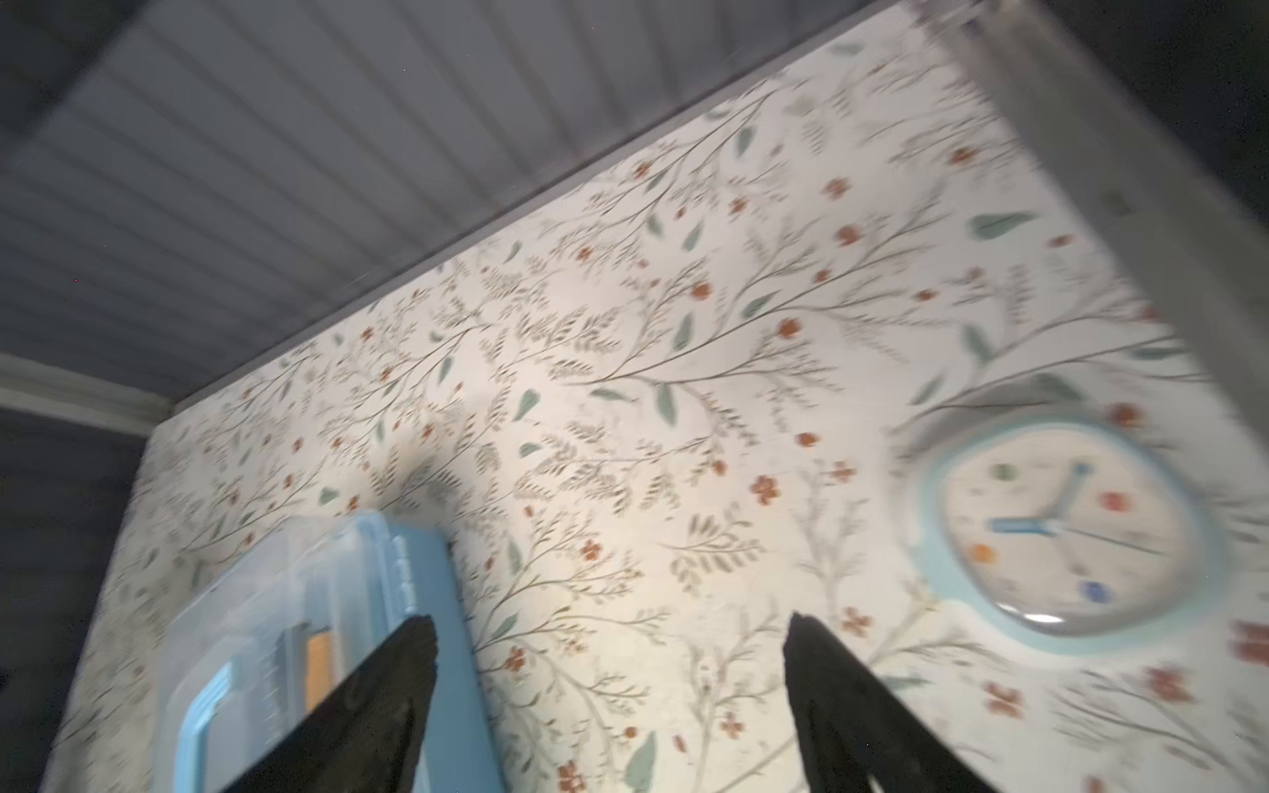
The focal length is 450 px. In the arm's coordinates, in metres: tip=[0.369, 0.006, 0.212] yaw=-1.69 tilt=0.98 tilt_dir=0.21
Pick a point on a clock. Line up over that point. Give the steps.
Clock: pixel (1062, 530)
Going straight down, the gripper lands at: (756, 619)
Gap right in the picture ~ 0.140 m
Gap up in the picture ~ 0.034 m
Picture right, in the arm's axes = (cos(yaw), sin(yaw)) = (cos(-1.69), sin(-1.69)) = (-0.119, -0.993)
Picture up, in the arm's axes = (-sin(yaw), cos(yaw)) = (0.993, -0.119)
Move = gap right * picture right + gap up * picture up = 0.140 * (-0.119, -0.993) + 0.034 * (0.993, -0.119) = (0.017, -0.143) m
New position = tip + move = (0.369, 0.006) + (0.017, -0.143) = (0.386, -0.137) m
Distance to move = sqrt(0.017**2 + (-0.143)**2) = 0.144 m
Already lined up (within 0.02 m)? 0.144 >= 0.02, so no
